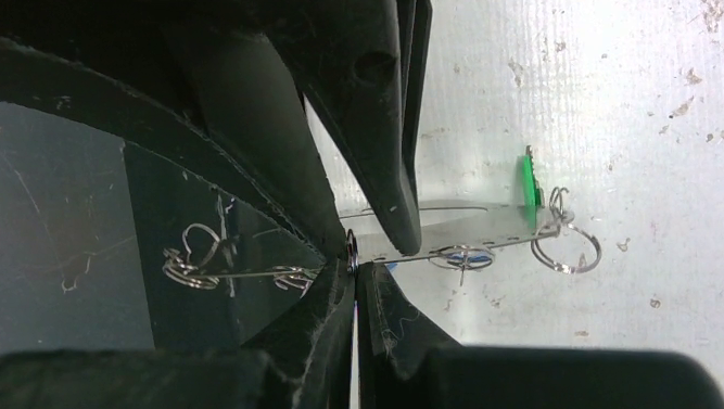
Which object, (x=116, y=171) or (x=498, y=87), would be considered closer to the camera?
(x=498, y=87)

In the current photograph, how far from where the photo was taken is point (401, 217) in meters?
0.13

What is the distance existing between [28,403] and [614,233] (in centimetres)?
28.4

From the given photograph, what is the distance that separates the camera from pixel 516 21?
0.26m

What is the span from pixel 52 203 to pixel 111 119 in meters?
0.32

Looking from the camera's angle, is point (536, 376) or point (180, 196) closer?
point (536, 376)

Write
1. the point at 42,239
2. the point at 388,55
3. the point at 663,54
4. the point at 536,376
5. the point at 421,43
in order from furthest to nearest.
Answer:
the point at 42,239 > the point at 663,54 > the point at 421,43 > the point at 388,55 > the point at 536,376

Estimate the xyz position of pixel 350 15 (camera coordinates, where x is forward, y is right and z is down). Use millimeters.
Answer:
(72, -2, -29)

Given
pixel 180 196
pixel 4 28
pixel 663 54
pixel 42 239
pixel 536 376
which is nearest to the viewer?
pixel 536 376

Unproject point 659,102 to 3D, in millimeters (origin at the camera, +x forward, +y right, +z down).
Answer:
(250, 159, -55)

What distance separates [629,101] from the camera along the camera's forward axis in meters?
0.25

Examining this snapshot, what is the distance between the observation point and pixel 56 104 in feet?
0.27

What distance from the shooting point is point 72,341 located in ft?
1.19

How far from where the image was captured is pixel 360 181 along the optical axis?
4.69 inches

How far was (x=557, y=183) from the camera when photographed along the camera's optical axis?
26.7cm

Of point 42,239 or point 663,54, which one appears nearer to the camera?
point 663,54

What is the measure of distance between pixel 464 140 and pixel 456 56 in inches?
1.89

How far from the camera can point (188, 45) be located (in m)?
0.08

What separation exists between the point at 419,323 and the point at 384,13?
0.06 m

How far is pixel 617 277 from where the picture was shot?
0.27 m

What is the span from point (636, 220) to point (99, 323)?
372mm

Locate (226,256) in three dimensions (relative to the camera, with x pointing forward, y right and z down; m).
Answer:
(0.319, -0.092, 0.035)

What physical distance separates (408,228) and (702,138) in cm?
20.4
